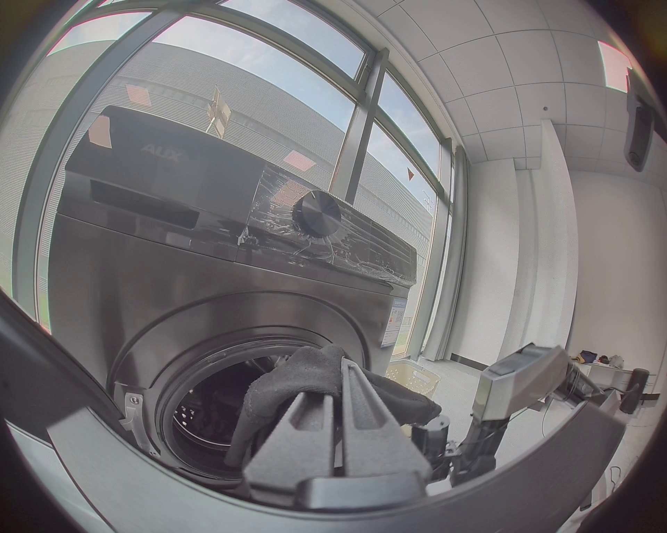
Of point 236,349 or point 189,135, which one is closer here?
point 189,135

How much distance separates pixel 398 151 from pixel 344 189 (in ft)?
3.038

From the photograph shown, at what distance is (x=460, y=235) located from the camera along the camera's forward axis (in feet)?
6.390

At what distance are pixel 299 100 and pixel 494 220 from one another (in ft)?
8.536

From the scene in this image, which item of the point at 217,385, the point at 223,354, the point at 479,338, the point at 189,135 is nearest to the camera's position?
the point at 189,135

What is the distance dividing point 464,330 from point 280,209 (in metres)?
2.618

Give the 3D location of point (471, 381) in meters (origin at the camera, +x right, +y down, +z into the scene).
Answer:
(1.416, 1.202, 1.357)

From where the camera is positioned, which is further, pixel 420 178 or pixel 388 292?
pixel 420 178

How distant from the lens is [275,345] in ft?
0.708

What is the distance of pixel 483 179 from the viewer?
2.017 m

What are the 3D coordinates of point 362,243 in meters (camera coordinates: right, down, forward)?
(0.046, -0.034, 0.285)

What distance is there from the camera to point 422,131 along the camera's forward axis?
5.431 ft

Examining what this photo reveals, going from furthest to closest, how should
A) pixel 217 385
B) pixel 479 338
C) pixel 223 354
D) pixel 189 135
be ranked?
pixel 479 338 → pixel 217 385 → pixel 223 354 → pixel 189 135

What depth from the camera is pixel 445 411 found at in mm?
885

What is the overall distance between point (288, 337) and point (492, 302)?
8.404 feet

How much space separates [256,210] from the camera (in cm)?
17.7

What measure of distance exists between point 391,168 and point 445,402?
1.897m

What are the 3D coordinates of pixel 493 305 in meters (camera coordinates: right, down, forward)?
(1.971, 0.505, 1.742)

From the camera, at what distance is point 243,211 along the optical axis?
168mm

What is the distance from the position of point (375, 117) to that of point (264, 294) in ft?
5.107

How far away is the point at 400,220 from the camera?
4.861ft

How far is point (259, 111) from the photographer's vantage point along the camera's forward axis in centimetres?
72.8
